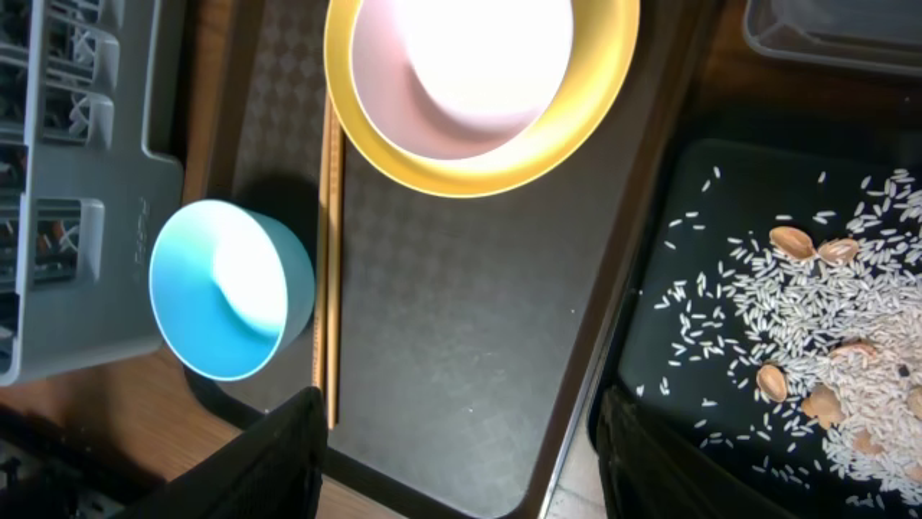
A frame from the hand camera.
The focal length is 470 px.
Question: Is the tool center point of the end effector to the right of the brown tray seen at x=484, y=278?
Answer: nope

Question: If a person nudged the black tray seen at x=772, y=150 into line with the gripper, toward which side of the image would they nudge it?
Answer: left

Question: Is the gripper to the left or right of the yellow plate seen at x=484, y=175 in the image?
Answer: left

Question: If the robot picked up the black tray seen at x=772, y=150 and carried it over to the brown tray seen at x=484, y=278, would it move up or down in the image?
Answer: down

